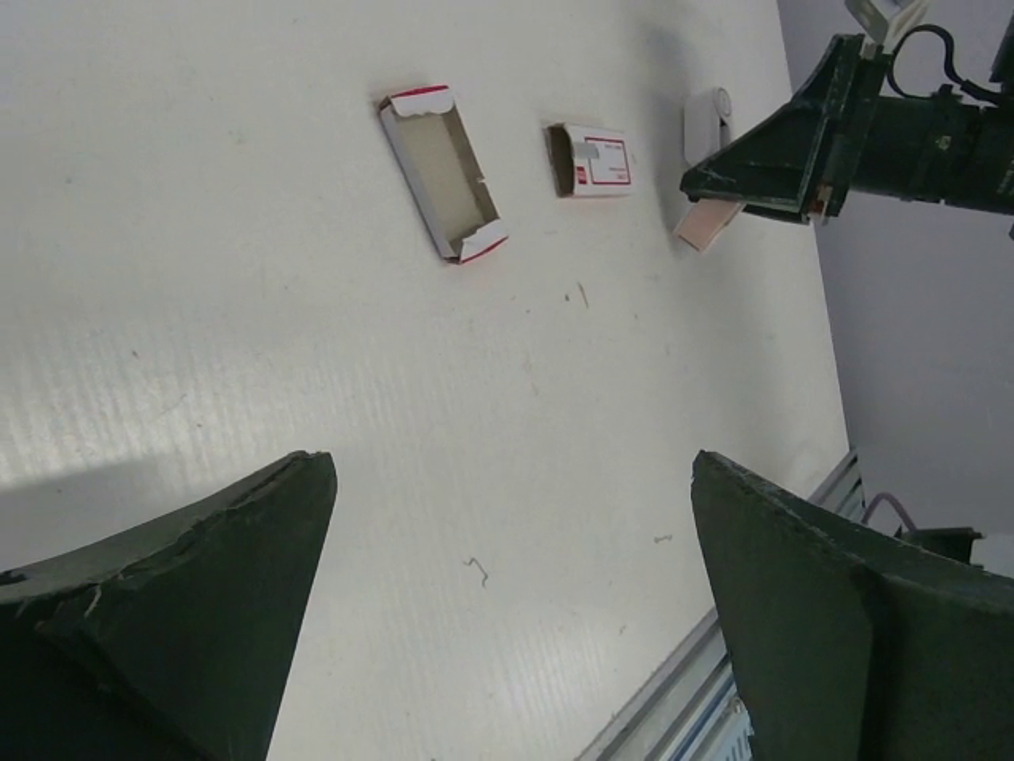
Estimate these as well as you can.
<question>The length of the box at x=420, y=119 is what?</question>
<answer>approx. 0.074m</answer>
